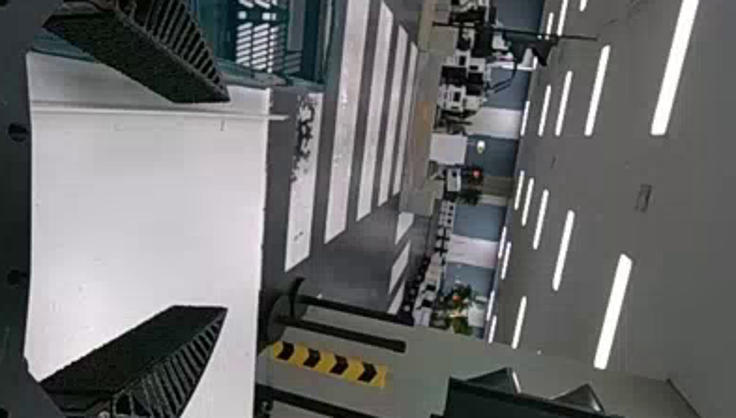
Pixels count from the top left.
[request] Estimate depth: the spot at pixel <471, 229>.
[a] 110.74 m
[b] 54.67 m
[c] 13.33 m
[d] 26.99 m
[reply] [c]
[request] Compute the depth of the spot at pixel <699, 409> in camera coordinates.
[a] 1.73 m
[b] 2.47 m
[reply] [b]
[request] Can you see whether the spot at pixel <459, 360> or the spot at pixel <341, 214> is farther from the camera?
[a] the spot at pixel <341, 214>
[b] the spot at pixel <459, 360>
[reply] [a]
[request] How far back from the lens is the spot at pixel <733, 143>?
[a] 1.40 m
[b] 2.56 m
[c] 4.67 m
[d] 8.53 m
[reply] [b]
[request] What distance separates the spot at pixel <433, 141> from the camera?
[a] 38.22 m
[b] 80.08 m
[c] 8.71 m
[d] 18.24 m
[reply] [c]
[request] What's the depth of the spot at pixel <515, 0> in this frame?
[a] 7.73 m
[b] 4.62 m
[c] 12.93 m
[d] 21.64 m
[reply] [c]
